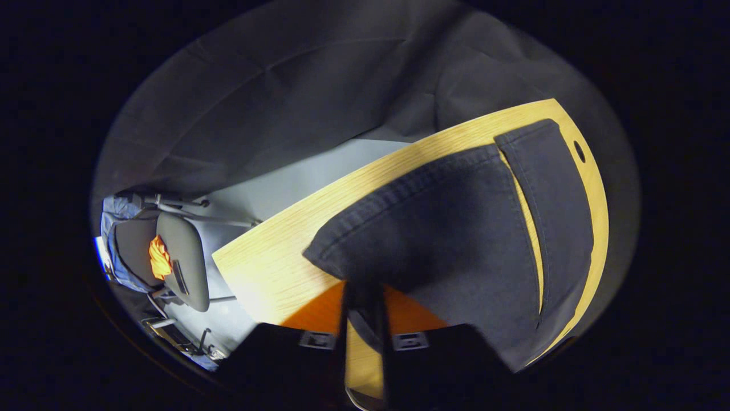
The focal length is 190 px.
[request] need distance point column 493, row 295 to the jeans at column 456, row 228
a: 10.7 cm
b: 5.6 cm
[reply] a: 10.7 cm
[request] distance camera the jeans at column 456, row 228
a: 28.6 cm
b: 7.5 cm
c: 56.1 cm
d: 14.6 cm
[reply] d: 14.6 cm
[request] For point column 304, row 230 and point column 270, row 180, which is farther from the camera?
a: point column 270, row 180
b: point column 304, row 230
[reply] a: point column 270, row 180
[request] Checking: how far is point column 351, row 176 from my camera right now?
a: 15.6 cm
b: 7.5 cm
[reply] a: 15.6 cm
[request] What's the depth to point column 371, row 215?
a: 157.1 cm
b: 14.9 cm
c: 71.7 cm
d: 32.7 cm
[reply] b: 14.9 cm
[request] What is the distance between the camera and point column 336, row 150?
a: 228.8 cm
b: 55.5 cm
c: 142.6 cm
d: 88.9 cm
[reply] d: 88.9 cm
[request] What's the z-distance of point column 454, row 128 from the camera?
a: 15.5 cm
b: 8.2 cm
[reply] a: 15.5 cm
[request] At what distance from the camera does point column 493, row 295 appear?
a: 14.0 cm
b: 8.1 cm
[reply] a: 14.0 cm
